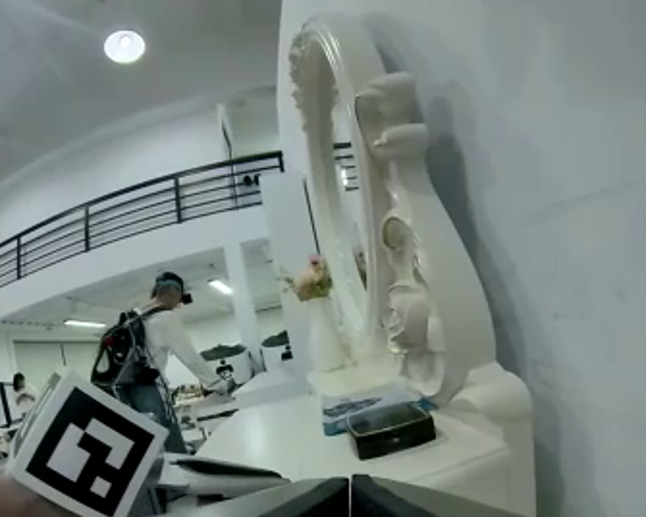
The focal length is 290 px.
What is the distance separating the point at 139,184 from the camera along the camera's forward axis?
4.215 metres

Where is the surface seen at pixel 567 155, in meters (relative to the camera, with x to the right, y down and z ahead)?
(0.148, -0.073, 0.149)

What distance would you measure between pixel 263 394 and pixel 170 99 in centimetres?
473.2

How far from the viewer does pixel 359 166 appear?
0.333 m

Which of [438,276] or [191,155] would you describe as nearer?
[438,276]

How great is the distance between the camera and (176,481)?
139 mm

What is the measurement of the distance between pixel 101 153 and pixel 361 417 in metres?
5.963

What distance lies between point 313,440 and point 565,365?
0.228m

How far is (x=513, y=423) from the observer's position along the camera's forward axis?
0.477 ft

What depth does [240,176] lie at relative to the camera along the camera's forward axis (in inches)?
167.52

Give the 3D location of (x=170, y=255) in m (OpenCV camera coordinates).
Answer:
(-2.091, -0.106, 3.882)

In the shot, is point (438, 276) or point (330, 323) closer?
point (438, 276)

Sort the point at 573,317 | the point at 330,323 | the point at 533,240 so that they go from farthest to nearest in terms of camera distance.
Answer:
the point at 330,323
the point at 533,240
the point at 573,317

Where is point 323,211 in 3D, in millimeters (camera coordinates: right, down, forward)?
(-1, -132, 829)

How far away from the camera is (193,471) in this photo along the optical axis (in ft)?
0.538

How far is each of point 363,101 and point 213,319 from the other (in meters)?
4.172

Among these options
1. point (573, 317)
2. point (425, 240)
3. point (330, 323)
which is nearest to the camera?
point (573, 317)

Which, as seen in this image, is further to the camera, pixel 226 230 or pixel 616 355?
pixel 226 230

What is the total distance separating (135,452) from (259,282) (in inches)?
157.69

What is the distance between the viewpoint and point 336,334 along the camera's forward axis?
2.541 ft

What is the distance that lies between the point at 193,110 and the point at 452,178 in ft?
17.427

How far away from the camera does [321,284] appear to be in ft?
2.677

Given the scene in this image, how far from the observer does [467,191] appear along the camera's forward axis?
260mm
